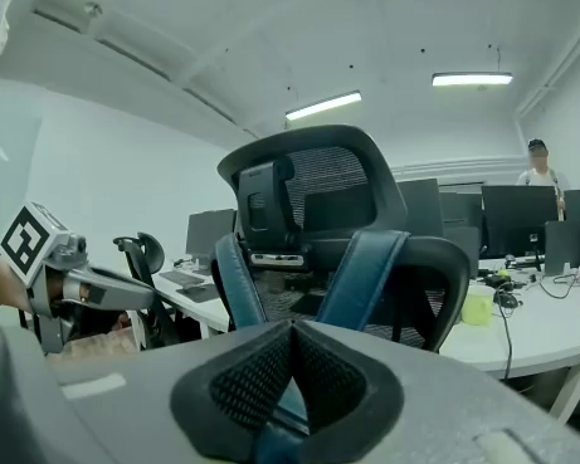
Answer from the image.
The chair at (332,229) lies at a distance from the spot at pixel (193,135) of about 304.3 cm.
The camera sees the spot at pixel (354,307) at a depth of 21.0 cm.
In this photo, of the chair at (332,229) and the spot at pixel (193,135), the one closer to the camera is the chair at (332,229).
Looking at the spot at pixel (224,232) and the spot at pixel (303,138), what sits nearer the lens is the spot at pixel (303,138).
